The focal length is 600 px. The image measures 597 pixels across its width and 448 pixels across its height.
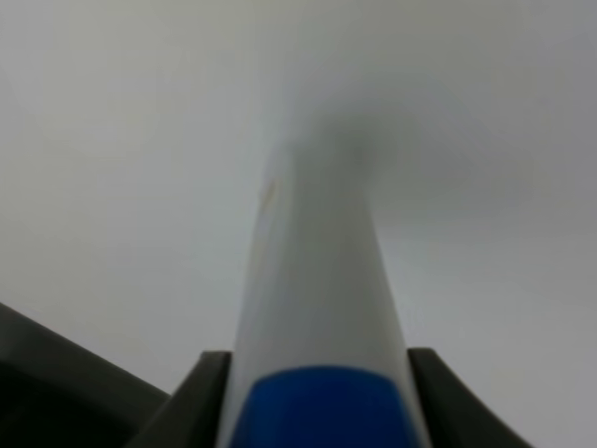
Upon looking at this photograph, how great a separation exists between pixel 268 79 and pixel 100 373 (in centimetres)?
16.5

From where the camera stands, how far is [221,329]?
26.1 centimetres

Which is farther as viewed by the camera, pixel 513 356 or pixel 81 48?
pixel 513 356

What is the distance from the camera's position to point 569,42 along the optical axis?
0.652 feet

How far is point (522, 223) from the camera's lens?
231 mm

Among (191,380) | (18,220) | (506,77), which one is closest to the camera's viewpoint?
(191,380)

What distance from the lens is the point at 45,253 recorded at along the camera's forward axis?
0.826ft

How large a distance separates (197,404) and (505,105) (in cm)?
16.0

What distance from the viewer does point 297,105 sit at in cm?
21.4

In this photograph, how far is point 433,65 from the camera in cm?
20.5

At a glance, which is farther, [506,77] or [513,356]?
[513,356]

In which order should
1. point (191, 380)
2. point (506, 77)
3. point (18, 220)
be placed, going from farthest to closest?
1. point (18, 220)
2. point (506, 77)
3. point (191, 380)

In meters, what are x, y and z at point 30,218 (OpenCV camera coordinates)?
(-0.108, -0.002, 0.244)

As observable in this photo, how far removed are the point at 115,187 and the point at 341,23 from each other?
0.346ft

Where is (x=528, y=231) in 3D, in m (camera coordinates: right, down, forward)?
(0.088, 0.003, 0.233)

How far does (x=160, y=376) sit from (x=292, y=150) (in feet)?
0.42

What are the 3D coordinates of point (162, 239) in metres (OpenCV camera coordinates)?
(-0.055, 0.006, 0.243)

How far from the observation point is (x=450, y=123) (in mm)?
214

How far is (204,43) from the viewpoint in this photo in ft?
0.68

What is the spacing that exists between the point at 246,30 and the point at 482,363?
169 mm

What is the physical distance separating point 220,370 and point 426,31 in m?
0.14

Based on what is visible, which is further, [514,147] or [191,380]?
[514,147]

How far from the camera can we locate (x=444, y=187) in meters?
0.23
